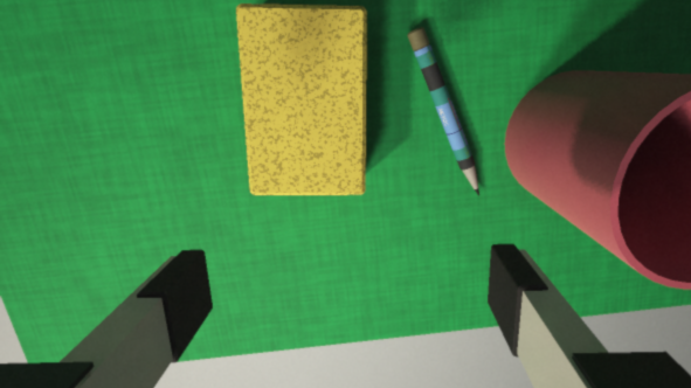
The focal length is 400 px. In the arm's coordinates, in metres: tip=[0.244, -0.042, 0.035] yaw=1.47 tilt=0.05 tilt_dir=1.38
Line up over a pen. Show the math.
Pen: at (443, 104)
Where the gripper would land: (351, 194)
Offset right in the picture ≈ 0.057 m
Offset up in the picture ≈ 0.047 m
Picture right, in the arm's axes = (cos(yaw), sin(yaw)) = (cos(1.47), sin(1.47)) = (0.101, 0.995)
Picture up, in the arm's axes = (-sin(yaw), cos(yaw)) = (-0.995, 0.101)
Move = offset right × picture right + offset up × picture up = 0.057 × (0.101, 0.995) + 0.047 × (-0.995, 0.101) = (-0.041, 0.061) m
Goal = tip + move = (0.244, -0.042) + (-0.041, 0.061) = (0.203, 0.019) m
Length of the move = √((-0.041)² + 0.061²) = 0.073 m
Lined up before moving (within 0.02 m)? 0.073 ≥ 0.02, so no
